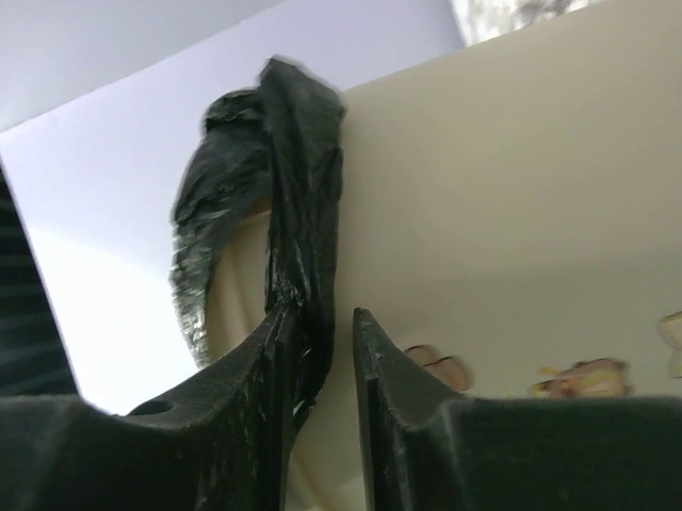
How far does the camera sit from the bin at x=547, y=213?
Around 15.1cm.
Is the spot at x=162, y=129 out past 100cm from the camera?
No.
From the camera's point of view, is the spot at x=65, y=291 or the spot at x=604, y=160 farther away?
The spot at x=65, y=291.
What's the z-distance of the spot at x=94, y=130 from the camera?
Around 82.4cm.
What's the range from the camera to the spot at x=213, y=412?
Around 6.4cm.
Am I right that the spot at x=224, y=181 is closer to the camera than the spot at x=38, y=329, or not?
Yes.
